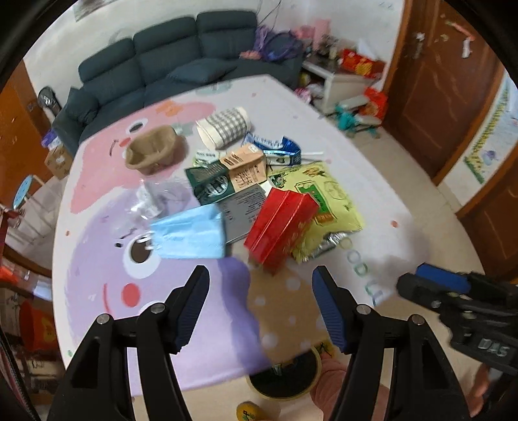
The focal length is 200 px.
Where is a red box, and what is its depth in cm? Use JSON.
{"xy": [281, 223], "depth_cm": 19.7}
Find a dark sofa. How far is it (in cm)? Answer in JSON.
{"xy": [181, 55], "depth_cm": 120.5}
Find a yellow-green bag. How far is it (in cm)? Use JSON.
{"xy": [327, 207], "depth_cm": 25.1}
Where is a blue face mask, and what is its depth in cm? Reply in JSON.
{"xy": [191, 234], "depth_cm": 21.7}
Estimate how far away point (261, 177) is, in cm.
28.5
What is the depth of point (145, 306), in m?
0.208
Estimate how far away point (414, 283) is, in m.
0.099
